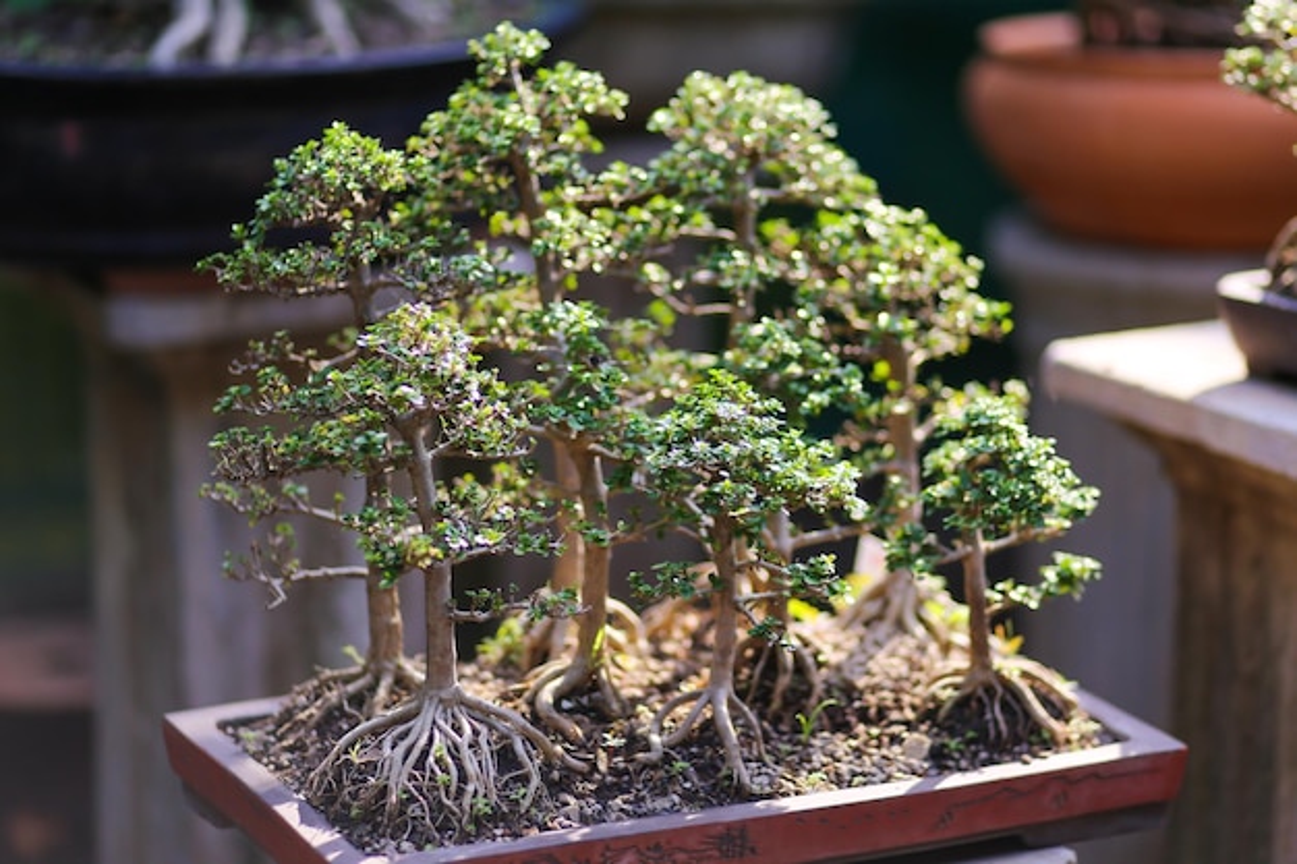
3D distance between the miniature tree at pixel 529,222 and the tree trunk at pixel 593,560 = 0.18 m
the tree trunk at pixel 593,560 depth value = 1.52 m
distant one of the point at 1202,181, the bonsai tree at pixel 626,436 = the point at 1202,181
